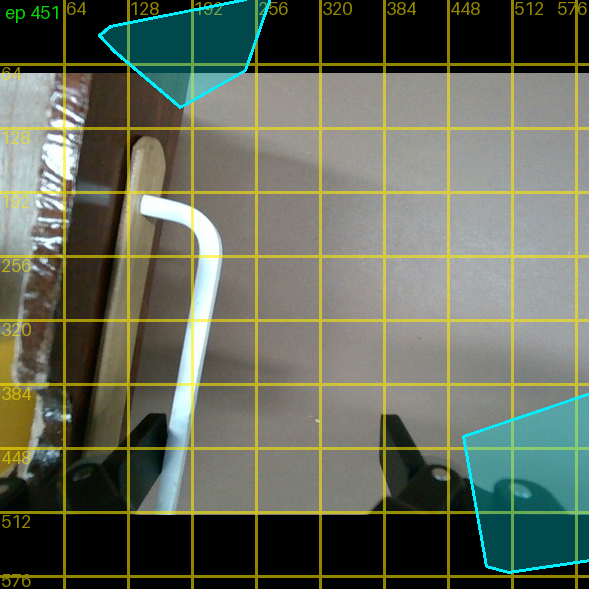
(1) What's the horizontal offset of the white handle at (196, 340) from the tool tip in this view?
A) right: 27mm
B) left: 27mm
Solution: B
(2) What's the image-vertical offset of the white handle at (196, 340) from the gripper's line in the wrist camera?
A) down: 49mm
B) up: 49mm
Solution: B
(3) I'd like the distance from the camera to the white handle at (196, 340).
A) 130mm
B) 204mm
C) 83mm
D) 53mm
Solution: A
